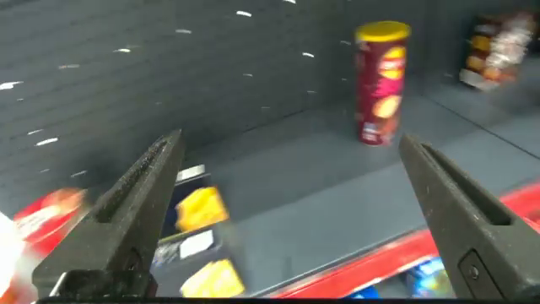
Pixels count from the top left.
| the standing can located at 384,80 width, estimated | 7.5 cm |
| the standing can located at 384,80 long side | 21.6 cm |
